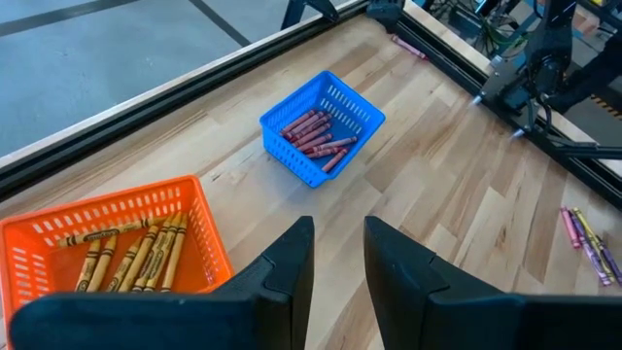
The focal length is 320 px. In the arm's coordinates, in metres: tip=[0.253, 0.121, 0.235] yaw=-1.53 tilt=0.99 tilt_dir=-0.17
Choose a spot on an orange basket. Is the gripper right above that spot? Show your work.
Orange basket: at (40, 266)
Spot straight below the gripper: (247, 335)
Offset right in the picture ≈ -0.184 m
Offset up in the picture ≈ 0.041 m
Picture right, in the arm's axes = (cos(yaw), sin(yaw)) = (cos(-1.53), sin(-1.53)) = (0.041, -0.999)
Picture up, in the arm's axes = (-sin(yaw), cos(yaw)) = (0.999, 0.041)
Move = offset right · picture right + offset up · picture up = -0.184 · (0.041, -0.999) + 0.041 · (0.999, 0.041) = (0.033, 0.185) m
Target = tip + move = (0.253, 0.121) + (0.033, 0.185) = (0.286, 0.306) m
Distance to move = √(0.033² + 0.185²) = 0.188 m
Lined up (within 0.02 m)? 0.188 ≥ 0.02, so no
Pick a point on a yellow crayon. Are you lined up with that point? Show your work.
Yellow crayon: at (89, 263)
Spot straight below the gripper: (247, 335)
Offset right in the picture ≈ -0.151 m
Offset up in the picture ≈ 0.048 m
Picture right, in the arm's axes = (cos(yaw), sin(yaw)) = (cos(-1.53), sin(-1.53)) = (0.041, -0.999)
Picture up, in the arm's axes = (-sin(yaw), cos(yaw)) = (0.999, 0.041)
Move = offset right · picture right + offset up · picture up = -0.151 · (0.041, -0.999) + 0.048 · (0.999, 0.041) = (0.042, 0.153) m
Target = tip + move = (0.253, 0.121) + (0.042, 0.153) = (0.295, 0.274) m
Distance to move = √(0.042² + 0.153²) = 0.159 m
Lined up (within 0.02 m)? 0.159 ≥ 0.02, so no
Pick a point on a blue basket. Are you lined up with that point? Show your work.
Blue basket: at (325, 95)
Spot straight below the gripper: (247, 335)
Offset right in the picture ≈ 0.071 m
Offset up in the picture ≈ 0.326 m
Picture right, in the arm's axes = (cos(yaw), sin(yaw)) = (cos(-1.53), sin(-1.53)) = (0.041, -0.999)
Picture up, in the arm's axes = (-sin(yaw), cos(yaw)) = (0.999, 0.041)
Move = offset right · picture right + offset up · picture up = 0.071 · (0.041, -0.999) + 0.326 · (0.999, 0.041) = (0.329, -0.058) m
Target = tip + move = (0.253, 0.121) + (0.329, -0.058) = (0.582, 0.063) m
Distance to move = √(0.329² + (-0.058)²) = 0.334 m
Lined up (within 0.02 m)? 0.334 ≥ 0.02, so no
